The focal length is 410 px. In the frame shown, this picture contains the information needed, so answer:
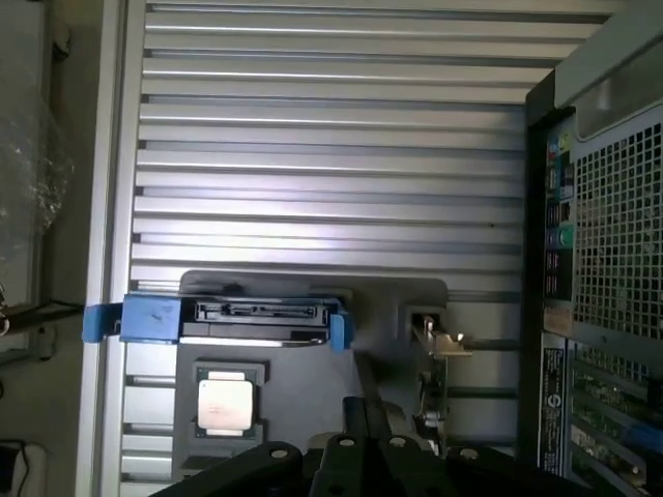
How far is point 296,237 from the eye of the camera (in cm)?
34.2

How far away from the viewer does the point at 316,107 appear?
0.35 metres

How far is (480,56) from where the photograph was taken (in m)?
0.34

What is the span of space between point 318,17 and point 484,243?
240 millimetres

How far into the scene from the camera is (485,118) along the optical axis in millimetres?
342

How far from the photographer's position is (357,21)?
1.139 feet

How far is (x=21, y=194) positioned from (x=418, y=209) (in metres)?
1.14

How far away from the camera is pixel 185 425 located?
32.5 cm

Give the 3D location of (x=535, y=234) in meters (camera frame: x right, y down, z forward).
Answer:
(0.161, -0.015, 0.320)

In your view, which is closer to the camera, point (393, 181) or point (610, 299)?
point (610, 299)

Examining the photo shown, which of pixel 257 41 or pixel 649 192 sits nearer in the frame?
pixel 649 192

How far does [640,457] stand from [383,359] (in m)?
0.17

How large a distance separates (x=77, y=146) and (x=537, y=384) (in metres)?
1.37

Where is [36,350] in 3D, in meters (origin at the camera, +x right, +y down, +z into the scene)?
(-0.806, 0.267, 1.106)

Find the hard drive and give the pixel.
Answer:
(246, 315)

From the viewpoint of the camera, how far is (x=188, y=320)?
0.18 m

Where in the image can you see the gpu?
[429, 364]

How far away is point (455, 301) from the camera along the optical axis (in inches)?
13.30

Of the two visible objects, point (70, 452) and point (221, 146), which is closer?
point (221, 146)
